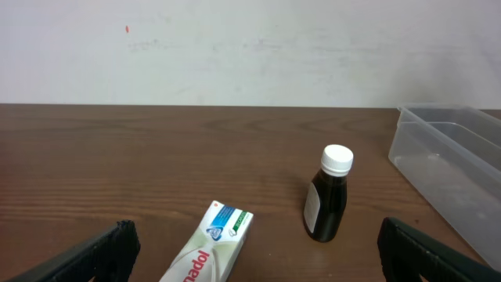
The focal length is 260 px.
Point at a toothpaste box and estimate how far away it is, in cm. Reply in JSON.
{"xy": [204, 261], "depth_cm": 23.5}
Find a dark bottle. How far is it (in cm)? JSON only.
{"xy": [326, 200], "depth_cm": 26.7}
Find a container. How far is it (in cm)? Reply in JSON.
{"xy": [444, 156], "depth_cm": 32.2}
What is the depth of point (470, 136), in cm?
40.1
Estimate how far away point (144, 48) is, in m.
0.54
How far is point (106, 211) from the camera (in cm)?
32.2
